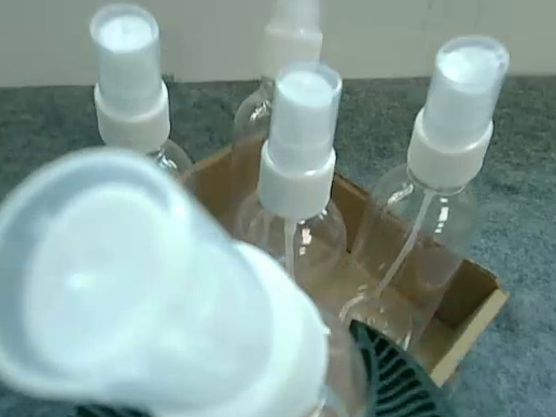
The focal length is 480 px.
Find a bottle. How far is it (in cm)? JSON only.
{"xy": [131, 96], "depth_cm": 14.2}
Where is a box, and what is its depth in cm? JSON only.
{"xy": [474, 297], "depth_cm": 22.5}
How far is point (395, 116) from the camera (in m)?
0.36
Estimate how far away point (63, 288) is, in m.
0.07
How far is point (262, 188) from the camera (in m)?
0.15
